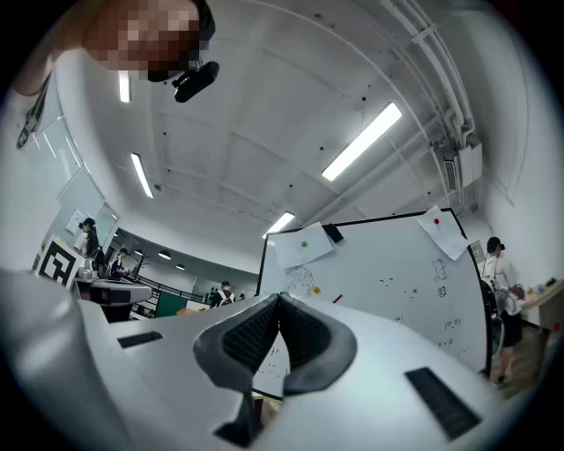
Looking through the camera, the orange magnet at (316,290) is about 0.57 metres away.
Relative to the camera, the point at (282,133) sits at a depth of 2.07 metres.
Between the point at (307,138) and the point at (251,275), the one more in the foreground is the point at (307,138).
